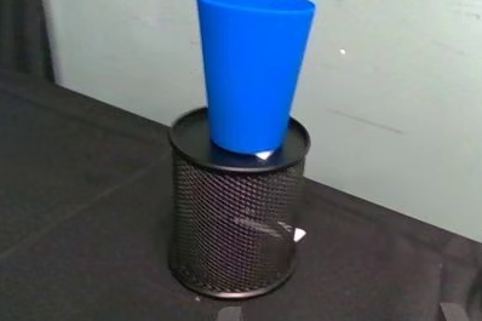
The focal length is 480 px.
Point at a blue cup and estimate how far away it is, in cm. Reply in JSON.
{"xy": [253, 29], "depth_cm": 22.7}
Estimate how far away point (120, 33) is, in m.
0.836
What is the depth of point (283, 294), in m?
0.309
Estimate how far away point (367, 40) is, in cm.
62.9
